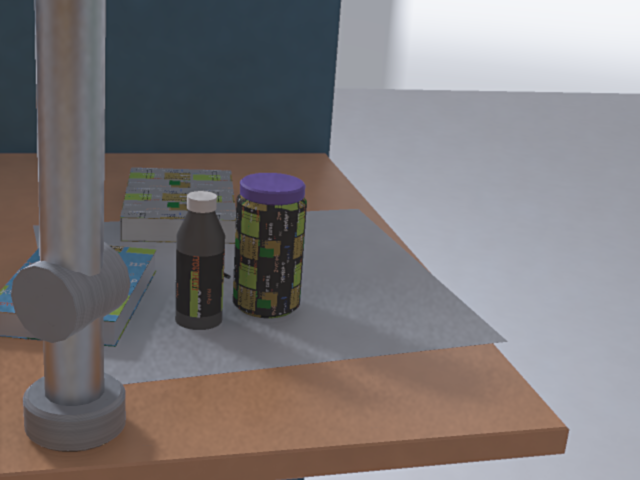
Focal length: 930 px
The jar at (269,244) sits 977mm from the camera.
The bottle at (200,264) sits 951mm from the camera.
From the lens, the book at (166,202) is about 1246mm away.
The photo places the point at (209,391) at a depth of 864mm.
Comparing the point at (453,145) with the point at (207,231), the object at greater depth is the point at (453,145).
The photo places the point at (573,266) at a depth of 3265mm.
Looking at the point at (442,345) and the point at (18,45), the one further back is the point at (18,45).
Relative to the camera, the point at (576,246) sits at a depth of 3456mm.
